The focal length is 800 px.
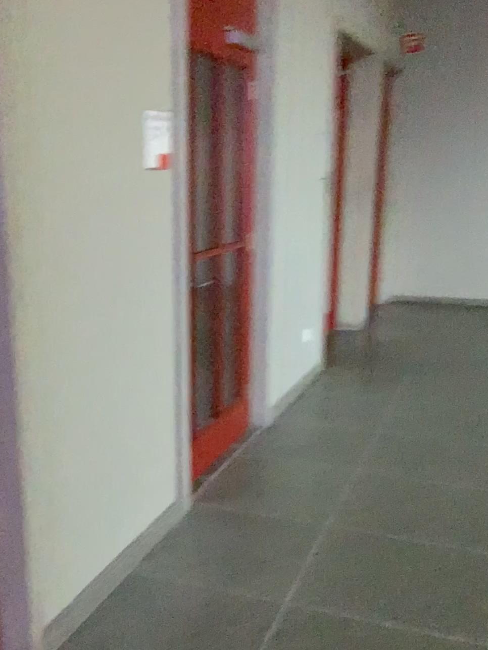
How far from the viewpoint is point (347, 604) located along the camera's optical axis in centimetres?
283

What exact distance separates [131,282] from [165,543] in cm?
110

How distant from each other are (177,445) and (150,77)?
156 cm

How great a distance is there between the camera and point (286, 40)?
15.8ft

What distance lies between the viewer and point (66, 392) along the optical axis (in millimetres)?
2643

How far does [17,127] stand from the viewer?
2274mm

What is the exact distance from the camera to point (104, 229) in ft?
9.27

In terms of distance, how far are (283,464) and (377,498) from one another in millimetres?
617

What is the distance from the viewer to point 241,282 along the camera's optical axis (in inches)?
177

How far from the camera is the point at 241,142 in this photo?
4.37m

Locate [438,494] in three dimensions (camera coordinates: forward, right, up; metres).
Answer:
(3.80, 0.92, -0.81)

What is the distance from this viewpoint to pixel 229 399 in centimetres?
449

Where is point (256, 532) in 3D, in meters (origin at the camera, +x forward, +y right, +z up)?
(3.41, 0.05, -0.89)

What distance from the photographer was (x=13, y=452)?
231cm

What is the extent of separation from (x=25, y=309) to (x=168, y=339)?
1134 mm

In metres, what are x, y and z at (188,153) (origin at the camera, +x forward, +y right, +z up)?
(3.61, -0.25, 0.76)
